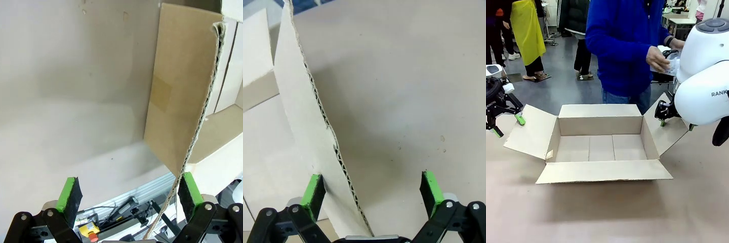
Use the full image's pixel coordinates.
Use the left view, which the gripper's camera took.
> At what distance from the camera does the yellow-and-red stop button at (86, 230) appear? No need to be exact.
About 72 cm
> How far is the aluminium frame rail at (142, 191) from me, looking through this camera? No need to be exact.
About 84 cm
> the spot at pixel (126, 186) vs the spot at pixel (166, 182), which is further away
The spot at pixel (166, 182)
> Range to the spot at pixel (80, 159)? No need to be exact.
About 30 cm
> How far away from the viewer does the spot at pixel (115, 234) sit? No need to be exact.
About 77 cm
